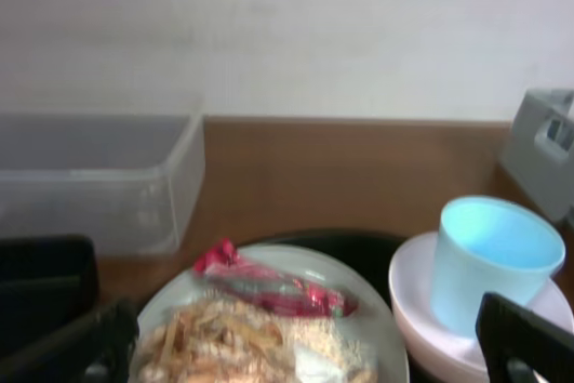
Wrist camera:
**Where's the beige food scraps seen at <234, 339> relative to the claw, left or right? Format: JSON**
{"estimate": "left"}

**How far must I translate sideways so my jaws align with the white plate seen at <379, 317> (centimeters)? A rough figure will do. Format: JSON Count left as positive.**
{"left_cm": -5}

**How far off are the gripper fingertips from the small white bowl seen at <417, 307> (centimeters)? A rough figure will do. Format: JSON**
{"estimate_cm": 20}

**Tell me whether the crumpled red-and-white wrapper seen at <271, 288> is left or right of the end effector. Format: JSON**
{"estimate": "left"}

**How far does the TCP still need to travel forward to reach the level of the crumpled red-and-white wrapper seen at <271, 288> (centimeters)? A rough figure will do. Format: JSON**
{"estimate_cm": 14}

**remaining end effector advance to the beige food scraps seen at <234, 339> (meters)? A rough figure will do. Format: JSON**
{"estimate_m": 0.09}

